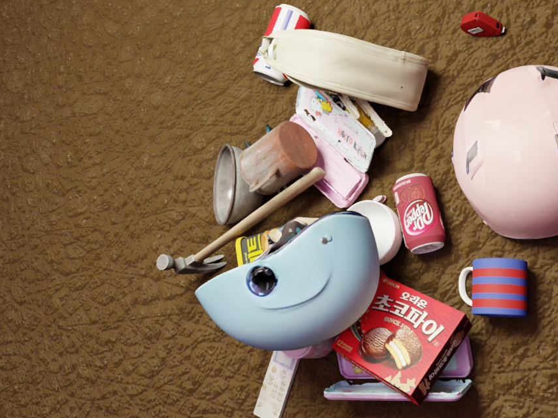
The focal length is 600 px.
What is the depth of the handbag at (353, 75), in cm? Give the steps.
Endpoints: (260, 44), (425, 83)
True size ≈ 26.6 cm
Size in pixels = √((425 − 260)² + (83 − 44)²) = 170 px
Depth = focal length × true size / size in pixels = 600 × 26.6 / 170 = 93.9 cm
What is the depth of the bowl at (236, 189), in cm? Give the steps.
Endpoints: (229, 144), (229, 225)
True size ≈ 14.5 cm
Size in pixels = 225 − 144 = 81 px
Depth = focal length × true size / size in pixels = 600 × 14.5 / 81 = 107.4 cm
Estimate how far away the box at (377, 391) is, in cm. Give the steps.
Endpoints: (323, 390), (471, 369)
True size ≈ 21.6 cm
Size in pixels = √((471 − 323)² + (390 − 369)²) = 149 px
Depth = focal length × true size / size in pixels = 600 × 21.6 / 149 = 87.0 cm
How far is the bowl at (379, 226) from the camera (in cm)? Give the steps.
Endpoints: (356, 202), (391, 259)
True size ≈ 10.7 cm
Size in pixels = √((391 − 356)² + (259 − 202)²) = 67 px
Depth = focal length × true size / size in pixels = 600 × 10.7 / 67 = 95.8 cm
